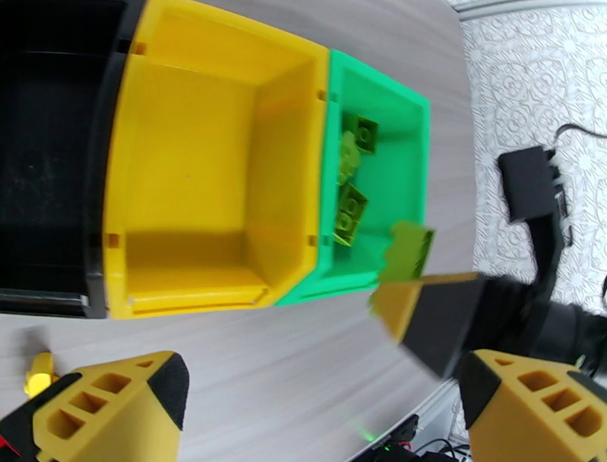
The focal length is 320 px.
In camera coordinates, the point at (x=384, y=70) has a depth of 13 inches.
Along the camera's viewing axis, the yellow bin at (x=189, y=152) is 8 inches out.
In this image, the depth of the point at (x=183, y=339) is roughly 9 inches.
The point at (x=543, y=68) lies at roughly 15 inches from the camera.
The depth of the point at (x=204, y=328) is 9 inches.
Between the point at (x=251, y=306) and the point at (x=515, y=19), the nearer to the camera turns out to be the point at (x=251, y=306).
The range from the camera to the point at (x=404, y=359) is 17 inches.
